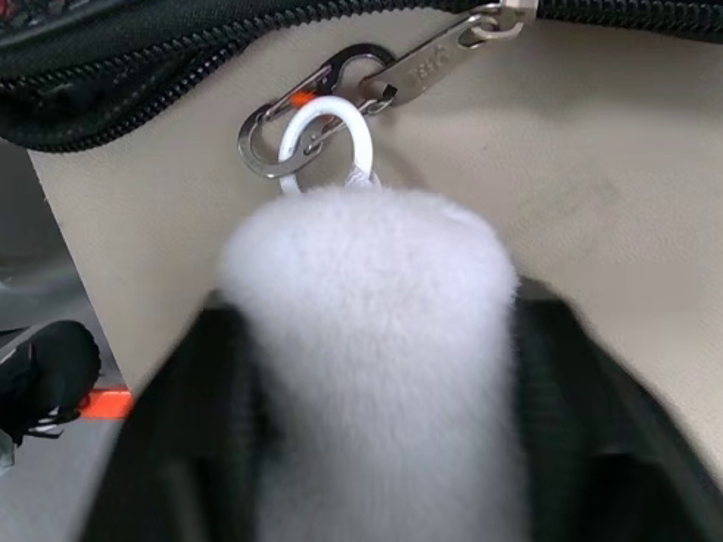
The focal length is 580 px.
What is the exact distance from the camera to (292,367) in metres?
0.075

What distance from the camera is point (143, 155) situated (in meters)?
0.120

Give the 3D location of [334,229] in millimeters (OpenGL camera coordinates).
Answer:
(-4, 6, -79)

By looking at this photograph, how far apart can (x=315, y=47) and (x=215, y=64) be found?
2.0cm

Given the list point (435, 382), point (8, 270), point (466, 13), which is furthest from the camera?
point (8, 270)

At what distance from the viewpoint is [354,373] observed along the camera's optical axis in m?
0.073

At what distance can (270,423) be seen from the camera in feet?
0.246

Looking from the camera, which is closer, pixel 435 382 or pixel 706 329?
pixel 435 382

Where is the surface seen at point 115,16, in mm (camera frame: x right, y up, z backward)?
(-43, 44, -94)

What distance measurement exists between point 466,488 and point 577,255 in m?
0.052

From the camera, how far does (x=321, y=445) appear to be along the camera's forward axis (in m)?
0.074

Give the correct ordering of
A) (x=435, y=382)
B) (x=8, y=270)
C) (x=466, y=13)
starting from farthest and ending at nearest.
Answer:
(x=8, y=270) > (x=466, y=13) > (x=435, y=382)

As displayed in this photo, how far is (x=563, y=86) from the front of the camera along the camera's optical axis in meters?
0.106

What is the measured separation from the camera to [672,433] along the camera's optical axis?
71 mm

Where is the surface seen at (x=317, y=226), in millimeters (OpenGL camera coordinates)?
(-6, 6, -80)

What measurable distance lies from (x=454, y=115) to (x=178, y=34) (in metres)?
0.052

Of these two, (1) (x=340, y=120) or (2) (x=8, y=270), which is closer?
(1) (x=340, y=120)

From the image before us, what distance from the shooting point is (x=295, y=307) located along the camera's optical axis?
75 mm

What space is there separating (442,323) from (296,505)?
0.031 m

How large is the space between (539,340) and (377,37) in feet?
0.216

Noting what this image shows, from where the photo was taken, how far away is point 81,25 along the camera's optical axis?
0.095m

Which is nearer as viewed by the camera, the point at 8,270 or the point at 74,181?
the point at 74,181
